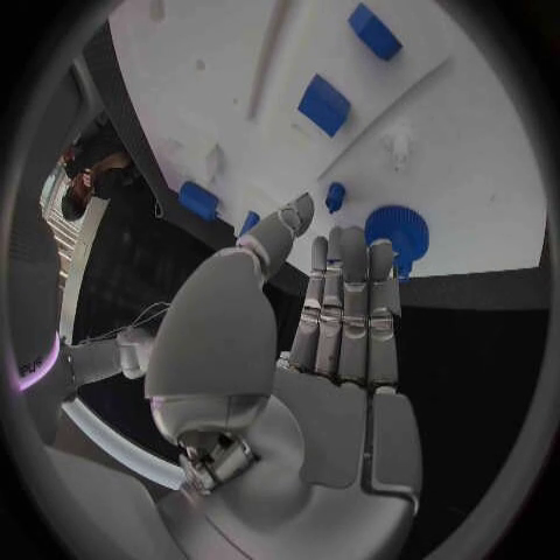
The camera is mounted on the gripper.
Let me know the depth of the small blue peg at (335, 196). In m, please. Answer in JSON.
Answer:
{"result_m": 0.113}
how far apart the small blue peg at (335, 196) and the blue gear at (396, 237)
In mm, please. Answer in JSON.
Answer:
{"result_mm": 57}
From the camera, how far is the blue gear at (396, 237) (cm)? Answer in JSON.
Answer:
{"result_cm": 10.8}
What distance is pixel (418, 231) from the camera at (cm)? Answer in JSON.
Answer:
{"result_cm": 9.4}
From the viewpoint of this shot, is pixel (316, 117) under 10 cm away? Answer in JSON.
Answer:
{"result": true}
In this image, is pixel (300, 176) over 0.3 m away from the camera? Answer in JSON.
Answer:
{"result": false}
